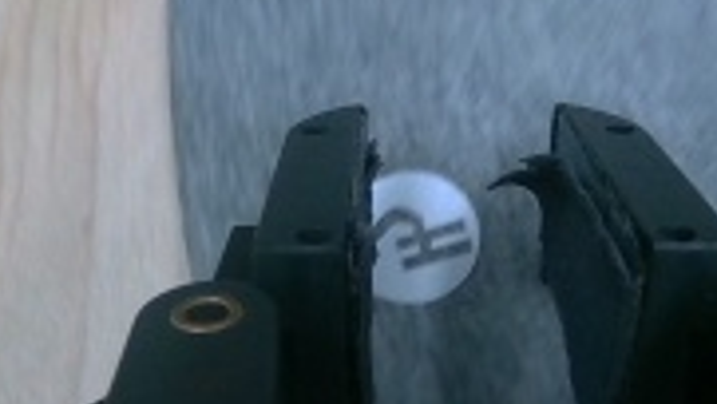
Depth reading at the point at 600,13, in cm? Format: JSON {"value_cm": 11.8}
Compute the norm of the vector from the point at 9,136 to the point at 600,13. Report lengths in cm. Format: JSON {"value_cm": 8.5}
What's the spatial distance between the point at 663,85 and the point at 303,318, in cm? Format: JSON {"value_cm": 6.5}
